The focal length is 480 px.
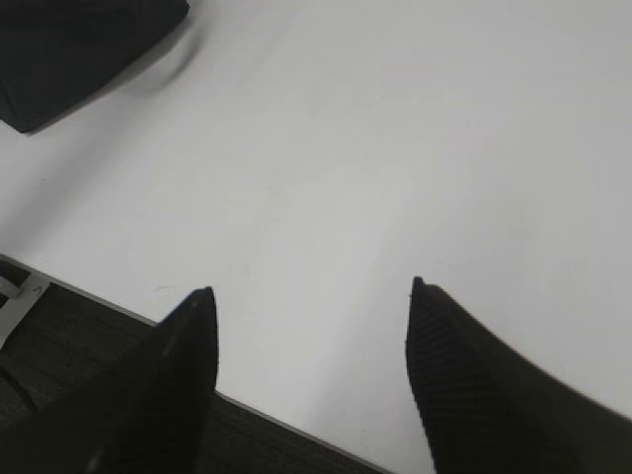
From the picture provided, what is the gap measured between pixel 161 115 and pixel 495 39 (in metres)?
0.36

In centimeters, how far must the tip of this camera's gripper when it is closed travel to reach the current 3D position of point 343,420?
21.8

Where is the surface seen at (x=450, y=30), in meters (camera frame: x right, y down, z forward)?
(0.147, -0.210, 0.542)

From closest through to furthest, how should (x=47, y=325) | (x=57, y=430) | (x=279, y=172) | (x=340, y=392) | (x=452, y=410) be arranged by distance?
1. (x=57, y=430)
2. (x=452, y=410)
3. (x=340, y=392)
4. (x=279, y=172)
5. (x=47, y=325)

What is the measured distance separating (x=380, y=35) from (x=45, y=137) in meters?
0.36

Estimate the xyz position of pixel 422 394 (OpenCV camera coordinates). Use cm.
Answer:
(2.4, 4.0, 11.1)

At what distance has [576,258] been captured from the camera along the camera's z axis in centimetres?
37.7

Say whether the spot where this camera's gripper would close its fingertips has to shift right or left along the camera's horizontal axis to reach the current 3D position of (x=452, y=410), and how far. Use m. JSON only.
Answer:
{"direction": "right", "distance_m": 0.027}

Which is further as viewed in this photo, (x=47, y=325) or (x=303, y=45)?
(x=47, y=325)

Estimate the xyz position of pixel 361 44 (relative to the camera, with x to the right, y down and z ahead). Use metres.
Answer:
(0.048, -0.190, 0.530)

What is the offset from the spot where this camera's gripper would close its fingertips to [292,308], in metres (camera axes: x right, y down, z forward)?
(-0.018, 0.041, 0.236)

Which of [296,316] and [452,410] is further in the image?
[296,316]

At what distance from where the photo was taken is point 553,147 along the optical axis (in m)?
0.44

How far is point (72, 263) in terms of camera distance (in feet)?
1.25

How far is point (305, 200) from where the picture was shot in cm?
41.3

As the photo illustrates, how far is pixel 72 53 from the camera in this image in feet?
1.44

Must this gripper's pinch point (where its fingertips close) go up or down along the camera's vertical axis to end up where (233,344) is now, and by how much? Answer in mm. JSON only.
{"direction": "down", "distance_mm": 63}

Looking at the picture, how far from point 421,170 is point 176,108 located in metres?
0.24

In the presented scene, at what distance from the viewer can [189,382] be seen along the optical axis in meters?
0.10

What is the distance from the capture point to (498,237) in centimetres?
38.8

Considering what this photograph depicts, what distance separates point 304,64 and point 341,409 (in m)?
0.35

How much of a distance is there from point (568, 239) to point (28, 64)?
0.47 meters

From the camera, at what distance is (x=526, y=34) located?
0.54m

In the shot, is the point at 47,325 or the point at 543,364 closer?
the point at 543,364

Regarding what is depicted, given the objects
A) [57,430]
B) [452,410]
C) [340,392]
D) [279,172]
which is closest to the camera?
[57,430]

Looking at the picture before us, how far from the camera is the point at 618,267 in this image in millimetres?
371

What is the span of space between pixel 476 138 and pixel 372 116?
3.89 inches
